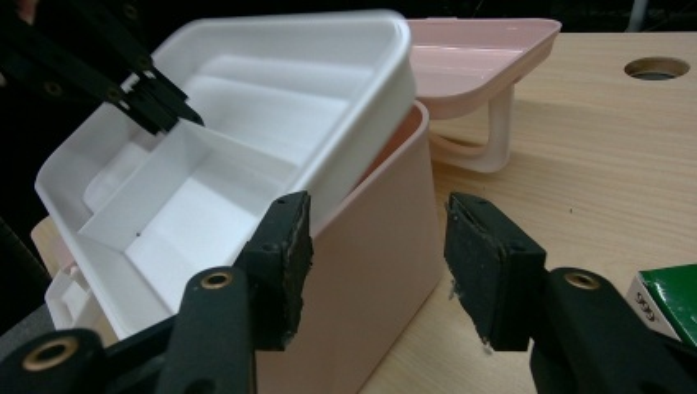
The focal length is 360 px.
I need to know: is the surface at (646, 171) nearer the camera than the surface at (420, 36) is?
Yep
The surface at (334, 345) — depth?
Looks like 16.6 cm.
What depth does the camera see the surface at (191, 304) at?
6.1 cm, roughly.
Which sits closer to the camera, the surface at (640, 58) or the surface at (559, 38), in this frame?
The surface at (640, 58) is in front.
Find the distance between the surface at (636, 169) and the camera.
It's about 26.9 cm away.
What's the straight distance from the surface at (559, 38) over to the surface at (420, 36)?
That's roughly 23.5 cm.
